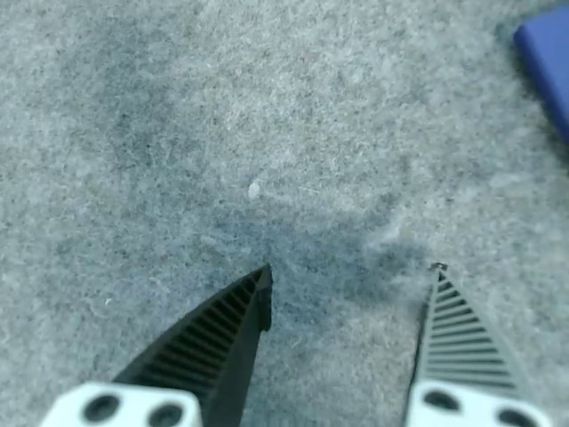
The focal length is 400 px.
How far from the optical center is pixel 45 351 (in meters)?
0.158

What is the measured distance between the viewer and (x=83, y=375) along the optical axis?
15.3cm

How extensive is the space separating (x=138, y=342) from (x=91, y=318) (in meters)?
0.022

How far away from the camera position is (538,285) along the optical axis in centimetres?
12.4

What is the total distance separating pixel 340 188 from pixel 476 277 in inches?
2.06

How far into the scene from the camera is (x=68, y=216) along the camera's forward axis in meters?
0.164

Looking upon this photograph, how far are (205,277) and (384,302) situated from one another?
64mm

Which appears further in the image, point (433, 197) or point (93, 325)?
point (93, 325)

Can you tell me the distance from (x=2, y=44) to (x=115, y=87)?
66 mm

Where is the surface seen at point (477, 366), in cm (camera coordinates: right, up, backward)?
(3.7, -2.9, -7.7)

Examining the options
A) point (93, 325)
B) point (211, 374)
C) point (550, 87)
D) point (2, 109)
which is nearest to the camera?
point (211, 374)

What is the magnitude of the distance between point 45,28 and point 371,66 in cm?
14.4

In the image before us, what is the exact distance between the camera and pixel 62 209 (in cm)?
16.5

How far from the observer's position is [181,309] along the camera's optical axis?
149 mm

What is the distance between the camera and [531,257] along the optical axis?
4.93 inches

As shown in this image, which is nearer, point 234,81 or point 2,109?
point 234,81

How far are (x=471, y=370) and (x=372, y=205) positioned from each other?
7.0 centimetres

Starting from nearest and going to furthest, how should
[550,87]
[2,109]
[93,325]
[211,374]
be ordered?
[211,374]
[550,87]
[93,325]
[2,109]

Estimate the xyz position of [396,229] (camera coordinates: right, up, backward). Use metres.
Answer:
(0.038, -0.004, -0.135)

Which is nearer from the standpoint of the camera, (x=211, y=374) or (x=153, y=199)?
(x=211, y=374)

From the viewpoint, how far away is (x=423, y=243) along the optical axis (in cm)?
13.3

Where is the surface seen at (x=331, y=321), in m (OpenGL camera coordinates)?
(0.016, -0.036, -0.136)

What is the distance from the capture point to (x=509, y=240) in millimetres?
127
